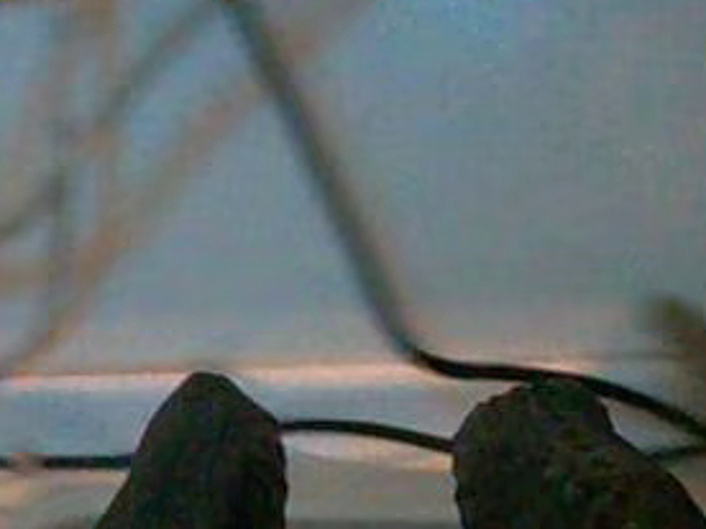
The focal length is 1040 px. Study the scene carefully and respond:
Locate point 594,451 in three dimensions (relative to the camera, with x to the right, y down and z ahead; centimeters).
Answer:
(2.0, 1.6, 8.6)

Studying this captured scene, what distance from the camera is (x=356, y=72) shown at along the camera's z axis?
37.5cm

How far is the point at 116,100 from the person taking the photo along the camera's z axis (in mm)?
392

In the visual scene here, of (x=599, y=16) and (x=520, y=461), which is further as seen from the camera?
(x=599, y=16)

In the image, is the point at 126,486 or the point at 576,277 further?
the point at 576,277

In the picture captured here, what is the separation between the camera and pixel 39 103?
39.8 cm

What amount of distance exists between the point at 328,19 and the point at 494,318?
12.4 cm

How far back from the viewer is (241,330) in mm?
409

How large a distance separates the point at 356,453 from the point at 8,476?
14.7 centimetres

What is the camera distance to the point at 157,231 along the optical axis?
15.93 inches

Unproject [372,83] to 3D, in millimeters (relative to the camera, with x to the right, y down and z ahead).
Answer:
(6, -64, 374)

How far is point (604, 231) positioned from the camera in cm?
36.9

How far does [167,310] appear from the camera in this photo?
0.413 meters

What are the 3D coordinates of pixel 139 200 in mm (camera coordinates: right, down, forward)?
(-84, -25, 402)

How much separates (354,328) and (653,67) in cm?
14.1

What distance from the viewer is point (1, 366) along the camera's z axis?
0.434m

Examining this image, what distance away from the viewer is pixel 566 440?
0.089m

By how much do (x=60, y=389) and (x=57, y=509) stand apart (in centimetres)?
6.3

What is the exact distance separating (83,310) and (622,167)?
8.62 inches

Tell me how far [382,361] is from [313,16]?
13.1cm

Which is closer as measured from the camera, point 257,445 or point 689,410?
point 257,445
